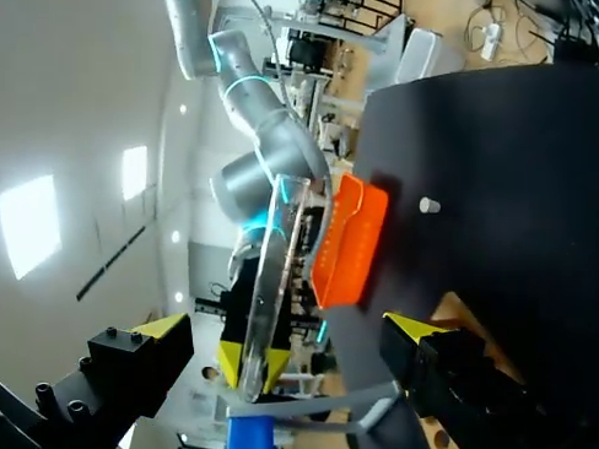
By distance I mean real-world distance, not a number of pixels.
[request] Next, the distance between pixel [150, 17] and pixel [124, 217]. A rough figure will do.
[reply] 100 in
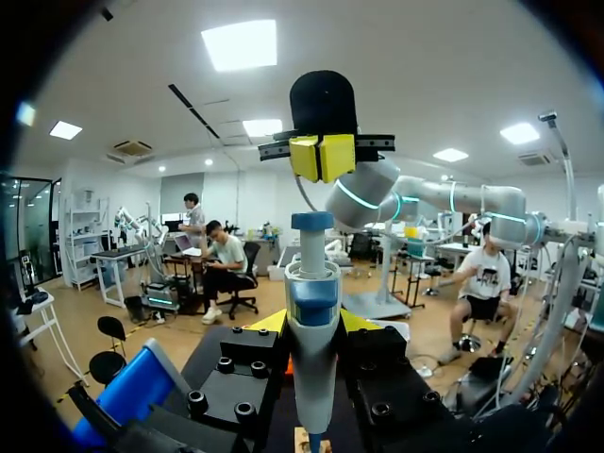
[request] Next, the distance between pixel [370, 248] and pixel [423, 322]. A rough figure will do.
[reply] 89 in
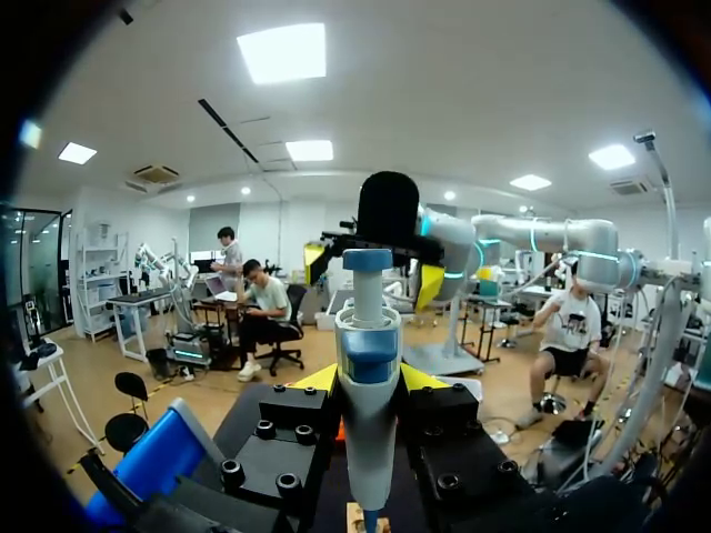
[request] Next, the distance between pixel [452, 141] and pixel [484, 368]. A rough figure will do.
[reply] 108 in
